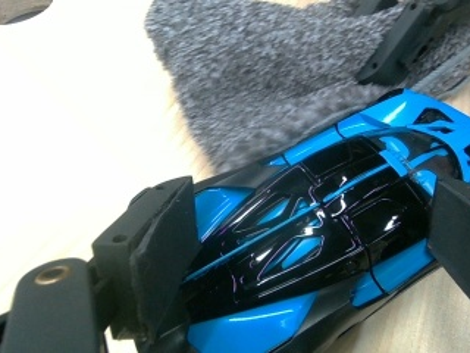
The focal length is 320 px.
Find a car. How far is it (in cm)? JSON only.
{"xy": [313, 216], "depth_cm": 8.8}
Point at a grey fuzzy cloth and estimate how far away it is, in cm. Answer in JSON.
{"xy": [263, 61], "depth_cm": 13.1}
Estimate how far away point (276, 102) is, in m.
0.134
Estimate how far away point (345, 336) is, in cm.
10.9
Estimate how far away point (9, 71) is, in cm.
18.5
